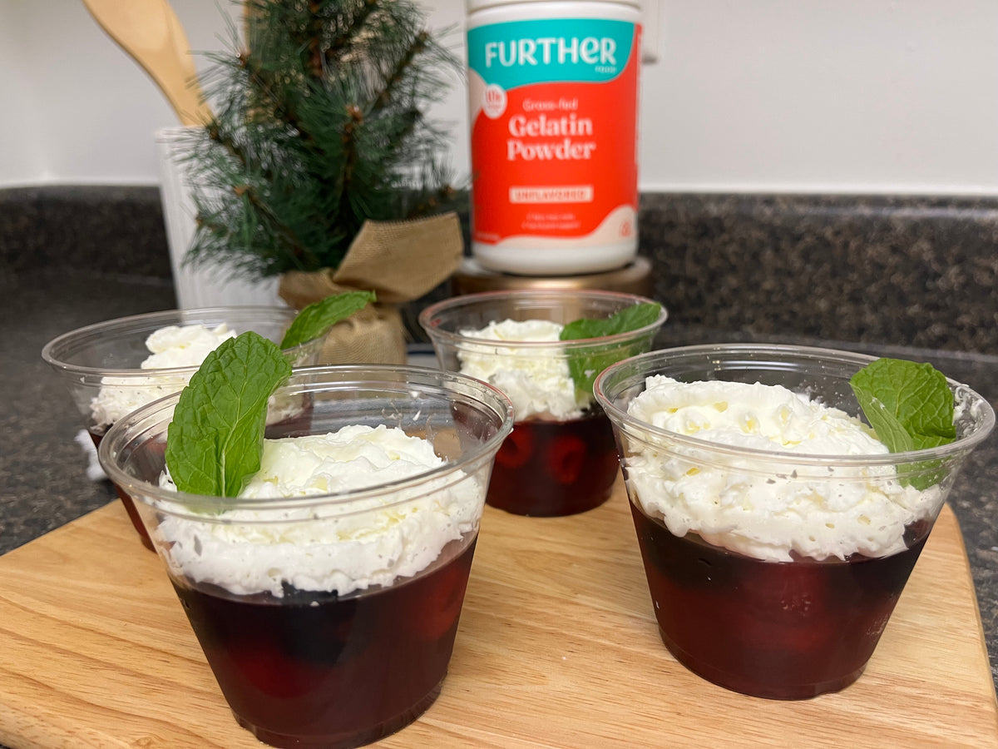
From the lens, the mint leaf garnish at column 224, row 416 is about 25.4 centimeters away.
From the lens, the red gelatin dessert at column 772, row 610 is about 24.8 centimeters away.
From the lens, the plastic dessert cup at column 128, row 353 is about 35.8 centimeters away.
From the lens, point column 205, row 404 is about 25.6 centimeters away.
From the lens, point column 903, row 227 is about 42.3 centimeters away.
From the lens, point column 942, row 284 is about 42.4 centimeters away.
